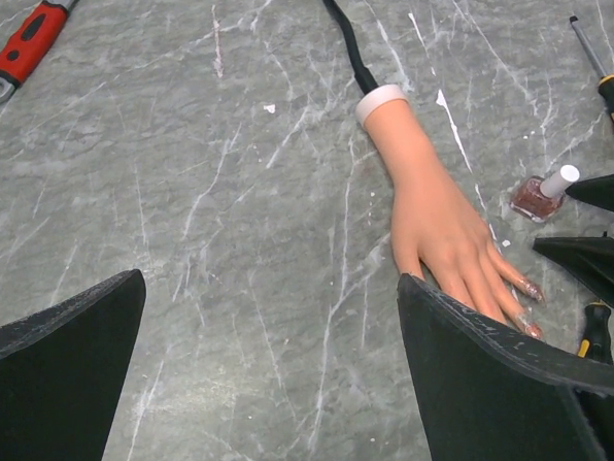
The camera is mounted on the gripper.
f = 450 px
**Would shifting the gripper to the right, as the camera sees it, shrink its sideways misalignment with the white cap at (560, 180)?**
Yes

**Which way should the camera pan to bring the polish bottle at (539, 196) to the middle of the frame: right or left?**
Right

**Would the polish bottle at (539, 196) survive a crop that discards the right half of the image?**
No

